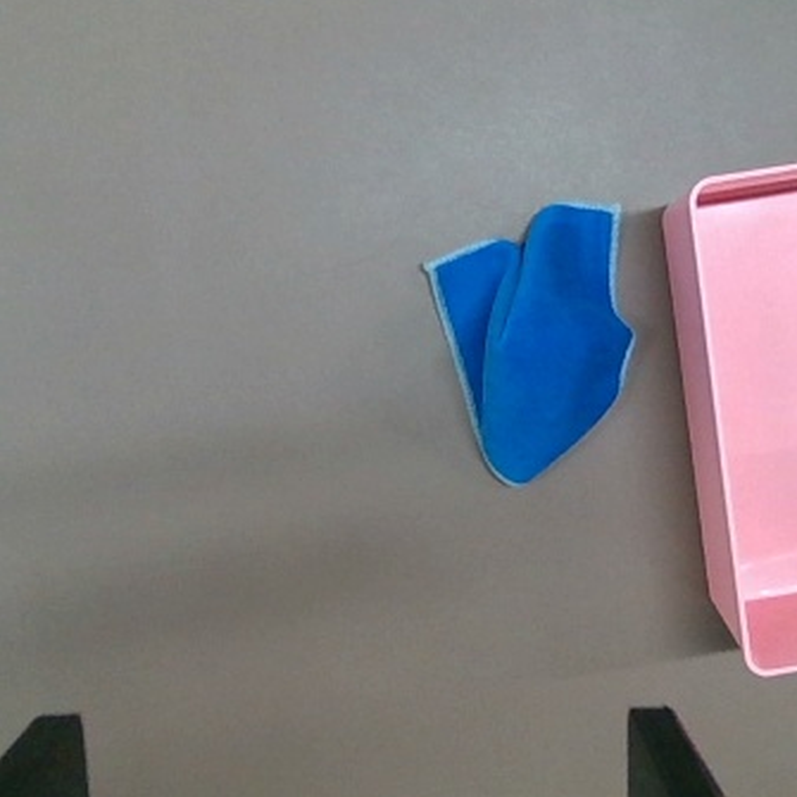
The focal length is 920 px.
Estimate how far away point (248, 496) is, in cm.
68.1
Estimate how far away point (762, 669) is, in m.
0.602
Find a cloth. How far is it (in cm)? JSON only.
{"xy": [534, 339], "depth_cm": 61.6}
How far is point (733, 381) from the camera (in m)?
0.671
